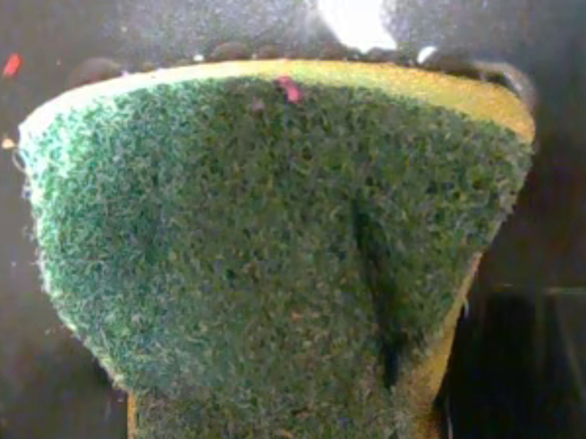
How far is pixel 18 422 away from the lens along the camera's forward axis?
9.9cm

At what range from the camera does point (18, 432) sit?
0.10 meters

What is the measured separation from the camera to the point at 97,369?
0.316ft

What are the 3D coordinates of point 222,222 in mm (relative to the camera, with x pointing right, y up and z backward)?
(-9, 0, -84)

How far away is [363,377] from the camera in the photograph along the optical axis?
3.30 inches

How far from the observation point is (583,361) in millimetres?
88

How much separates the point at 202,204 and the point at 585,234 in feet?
0.17

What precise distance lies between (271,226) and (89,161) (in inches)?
0.99

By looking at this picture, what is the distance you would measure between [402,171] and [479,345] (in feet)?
0.10

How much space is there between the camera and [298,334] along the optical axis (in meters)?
0.08

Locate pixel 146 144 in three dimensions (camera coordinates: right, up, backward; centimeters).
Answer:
(-1.9, 1.0, -8.2)

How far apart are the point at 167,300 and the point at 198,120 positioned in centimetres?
2.5

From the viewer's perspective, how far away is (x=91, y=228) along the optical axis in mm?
86

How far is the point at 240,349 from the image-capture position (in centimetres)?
8.4

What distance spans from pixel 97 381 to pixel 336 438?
0.04 meters

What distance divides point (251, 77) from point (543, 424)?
63 millimetres

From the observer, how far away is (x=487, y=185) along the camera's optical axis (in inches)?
3.00

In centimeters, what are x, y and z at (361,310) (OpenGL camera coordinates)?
(0.9, -1.2, -8.4)
